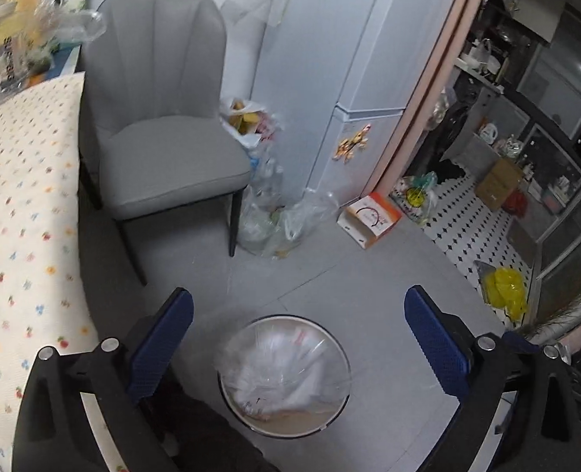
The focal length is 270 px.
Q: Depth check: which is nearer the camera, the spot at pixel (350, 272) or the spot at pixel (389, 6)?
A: spot at pixel (389, 6)
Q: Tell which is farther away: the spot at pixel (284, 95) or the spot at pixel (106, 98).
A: spot at pixel (284, 95)
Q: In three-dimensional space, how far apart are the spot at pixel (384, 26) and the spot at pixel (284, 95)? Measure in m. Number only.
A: 0.504
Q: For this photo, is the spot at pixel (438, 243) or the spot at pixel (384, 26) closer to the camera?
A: spot at pixel (384, 26)
